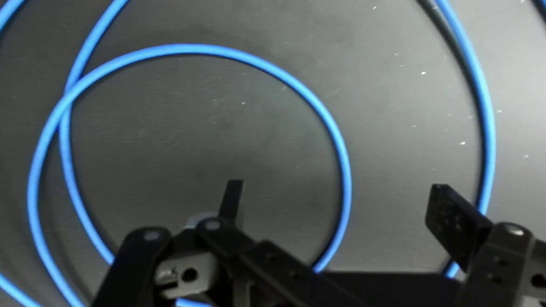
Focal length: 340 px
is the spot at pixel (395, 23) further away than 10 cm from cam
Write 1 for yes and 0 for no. 1
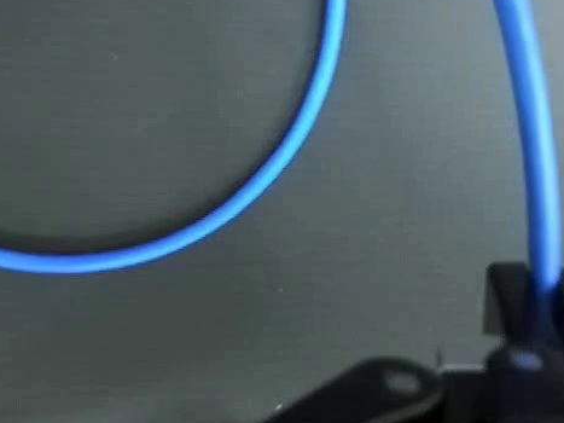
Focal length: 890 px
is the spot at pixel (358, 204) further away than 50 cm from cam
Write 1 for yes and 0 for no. 0
